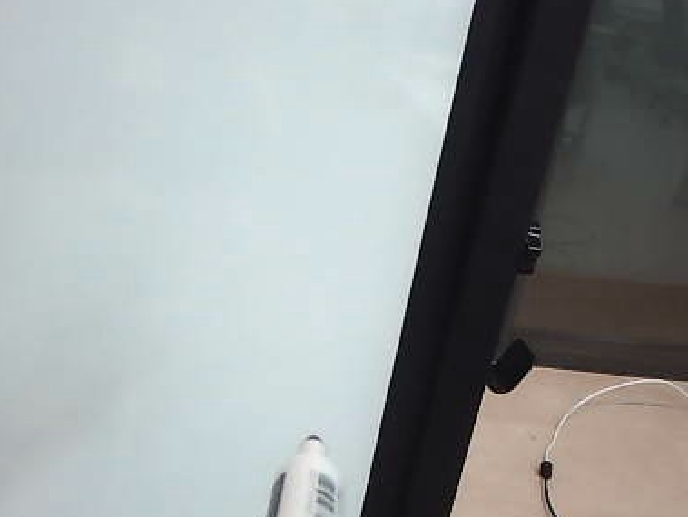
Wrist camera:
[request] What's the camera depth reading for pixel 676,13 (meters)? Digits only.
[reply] 1.899
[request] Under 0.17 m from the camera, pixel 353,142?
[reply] No
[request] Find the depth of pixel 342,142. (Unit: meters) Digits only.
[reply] 0.301
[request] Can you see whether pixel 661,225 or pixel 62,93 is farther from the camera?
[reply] pixel 661,225
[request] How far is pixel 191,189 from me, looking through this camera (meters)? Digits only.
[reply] 0.302
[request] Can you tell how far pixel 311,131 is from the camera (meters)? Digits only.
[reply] 0.298
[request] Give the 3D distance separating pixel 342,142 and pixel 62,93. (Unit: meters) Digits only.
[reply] 0.097
